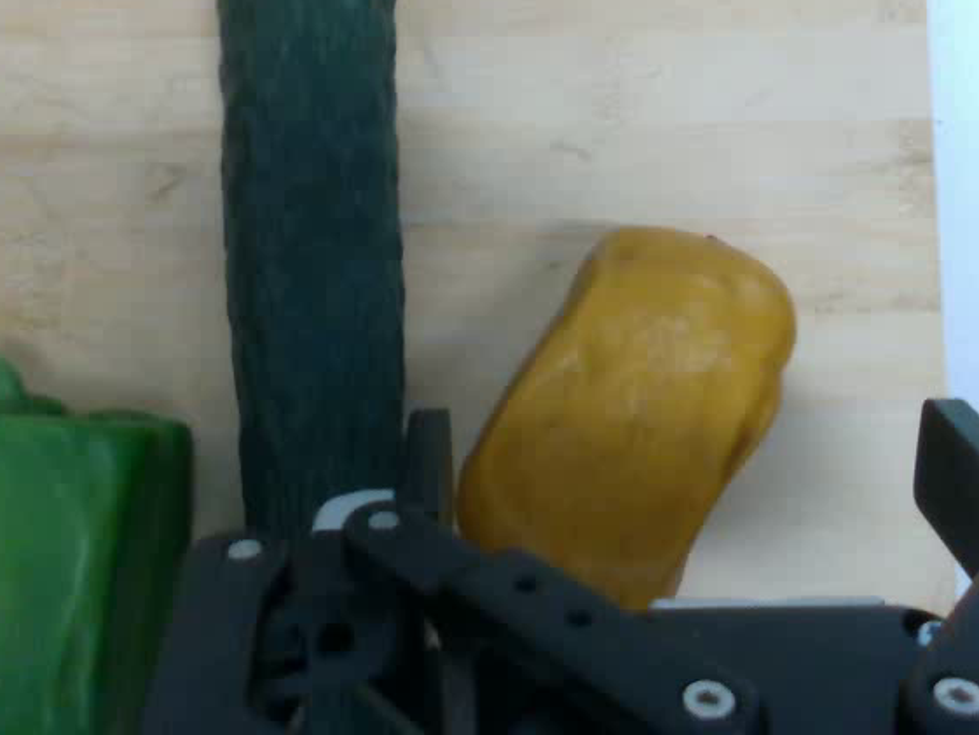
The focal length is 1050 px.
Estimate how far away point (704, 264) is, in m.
0.219
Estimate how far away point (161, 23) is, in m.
0.271
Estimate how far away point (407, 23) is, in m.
0.271
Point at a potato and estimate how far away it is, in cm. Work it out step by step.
Position in the image: (641, 405)
Opposite edges: (531, 353), (737, 471)
Size in pixels = √((737 − 531)² + (471 − 353)²) = 237 px
True size ≈ 4.7 cm
Distance = focal length × true size / size in pixels = 1050 × 4.7 / 237 = 20.8 cm
